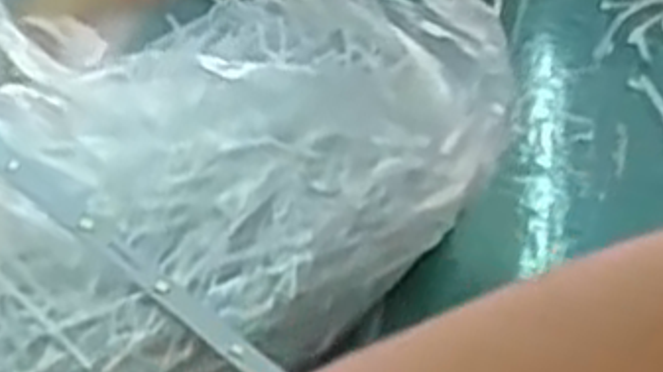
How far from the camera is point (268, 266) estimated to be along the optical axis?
0.503 m

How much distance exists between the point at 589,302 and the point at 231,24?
33.8cm

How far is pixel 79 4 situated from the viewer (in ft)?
2.194

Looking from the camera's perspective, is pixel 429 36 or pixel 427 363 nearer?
pixel 427 363

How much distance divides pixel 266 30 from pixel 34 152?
157 millimetres

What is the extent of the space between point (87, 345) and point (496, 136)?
181 millimetres

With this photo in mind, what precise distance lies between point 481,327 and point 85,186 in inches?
8.51

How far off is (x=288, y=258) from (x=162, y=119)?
0.077 meters

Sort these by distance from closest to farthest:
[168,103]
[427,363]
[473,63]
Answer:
[427,363], [168,103], [473,63]

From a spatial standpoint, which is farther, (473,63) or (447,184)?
(473,63)

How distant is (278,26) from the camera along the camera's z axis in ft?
2.065

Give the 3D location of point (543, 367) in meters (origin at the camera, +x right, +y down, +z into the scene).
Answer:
(0.049, 0.042, 0.331)

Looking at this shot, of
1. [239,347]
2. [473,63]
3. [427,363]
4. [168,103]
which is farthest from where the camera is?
[473,63]

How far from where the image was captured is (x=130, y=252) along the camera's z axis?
495 mm

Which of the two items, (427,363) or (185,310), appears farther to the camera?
(185,310)

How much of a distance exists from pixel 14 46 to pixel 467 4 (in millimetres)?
189

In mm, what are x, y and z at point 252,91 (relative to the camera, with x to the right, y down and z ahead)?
(-29, -35, 530)

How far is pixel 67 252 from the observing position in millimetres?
498

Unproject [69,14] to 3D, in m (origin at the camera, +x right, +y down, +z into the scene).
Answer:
(-0.121, -0.079, 0.665)

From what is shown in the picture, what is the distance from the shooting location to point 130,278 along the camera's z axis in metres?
0.489

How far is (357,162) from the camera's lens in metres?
0.545

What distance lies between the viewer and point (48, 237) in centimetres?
49.9

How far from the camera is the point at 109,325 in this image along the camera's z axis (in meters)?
0.484
